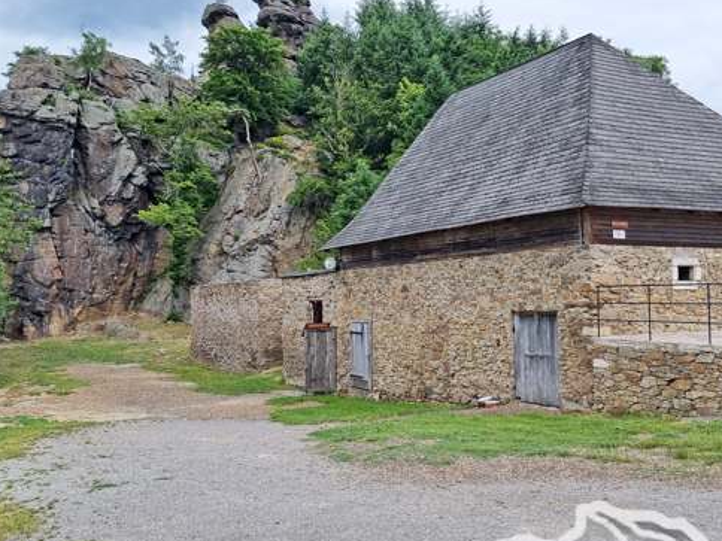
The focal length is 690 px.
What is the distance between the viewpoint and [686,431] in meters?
9.77

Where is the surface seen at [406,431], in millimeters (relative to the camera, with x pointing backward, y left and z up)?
(-11296, -755, -2650)

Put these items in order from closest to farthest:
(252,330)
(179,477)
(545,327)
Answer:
(179,477)
(545,327)
(252,330)

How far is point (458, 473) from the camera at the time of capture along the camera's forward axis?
26.8 ft

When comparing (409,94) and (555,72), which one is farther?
(409,94)

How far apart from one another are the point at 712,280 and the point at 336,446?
8.60m

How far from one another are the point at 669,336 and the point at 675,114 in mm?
6179

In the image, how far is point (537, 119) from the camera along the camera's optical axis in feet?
55.0

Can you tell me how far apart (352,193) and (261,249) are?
26.1 feet

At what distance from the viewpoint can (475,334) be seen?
622 inches

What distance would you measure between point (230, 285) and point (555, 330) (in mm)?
17925

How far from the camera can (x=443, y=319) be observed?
16.8m

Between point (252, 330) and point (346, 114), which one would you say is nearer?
point (252, 330)

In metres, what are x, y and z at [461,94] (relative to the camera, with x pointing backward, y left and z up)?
(-22.12, -3.25, 5.66)

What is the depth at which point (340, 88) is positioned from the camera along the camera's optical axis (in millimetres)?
42122

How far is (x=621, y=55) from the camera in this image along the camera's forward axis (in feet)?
56.6

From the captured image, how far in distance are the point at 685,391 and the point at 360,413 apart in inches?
284

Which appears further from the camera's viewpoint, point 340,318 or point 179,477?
point 340,318

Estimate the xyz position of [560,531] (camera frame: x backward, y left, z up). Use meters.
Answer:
(-5.72, -1.69, -2.21)

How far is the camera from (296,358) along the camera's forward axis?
23.0m

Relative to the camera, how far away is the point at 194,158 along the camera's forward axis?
43.3m

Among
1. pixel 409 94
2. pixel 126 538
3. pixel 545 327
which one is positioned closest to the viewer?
pixel 126 538

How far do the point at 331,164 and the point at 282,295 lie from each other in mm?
14654
